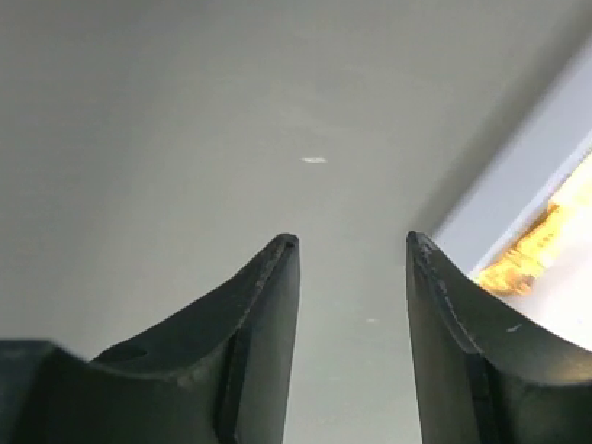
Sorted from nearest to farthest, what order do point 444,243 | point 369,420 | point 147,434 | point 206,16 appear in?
point 147,434
point 206,16
point 444,243
point 369,420

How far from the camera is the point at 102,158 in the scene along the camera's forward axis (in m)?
0.224

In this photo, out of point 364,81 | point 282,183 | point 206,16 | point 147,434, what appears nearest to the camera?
point 147,434

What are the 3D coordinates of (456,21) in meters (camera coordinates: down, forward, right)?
(-0.081, 0.218, 0.064)

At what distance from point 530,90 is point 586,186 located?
73mm

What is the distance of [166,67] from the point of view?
206mm

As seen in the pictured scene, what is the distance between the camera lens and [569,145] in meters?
0.232

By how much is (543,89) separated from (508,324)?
0.651ft

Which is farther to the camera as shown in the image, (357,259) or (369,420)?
(369,420)

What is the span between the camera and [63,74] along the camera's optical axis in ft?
0.657

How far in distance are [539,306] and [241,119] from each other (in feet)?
0.765

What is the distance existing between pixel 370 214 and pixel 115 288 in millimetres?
122

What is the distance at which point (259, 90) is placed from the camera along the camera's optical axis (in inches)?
8.65

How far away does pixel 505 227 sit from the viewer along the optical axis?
0.255m

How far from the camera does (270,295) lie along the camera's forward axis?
10.3 centimetres

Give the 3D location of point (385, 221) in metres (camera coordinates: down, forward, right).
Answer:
(0.000, 0.279, 0.044)

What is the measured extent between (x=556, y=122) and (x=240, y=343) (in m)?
0.211

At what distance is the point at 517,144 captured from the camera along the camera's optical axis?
10.16 inches

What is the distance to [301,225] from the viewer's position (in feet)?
0.882

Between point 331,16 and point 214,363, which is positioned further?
point 331,16

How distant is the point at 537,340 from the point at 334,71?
0.164 m

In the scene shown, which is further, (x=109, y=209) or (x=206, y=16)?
(x=109, y=209)

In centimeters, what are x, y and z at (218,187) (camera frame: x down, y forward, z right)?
(-1.5, 24.5, -3.3)
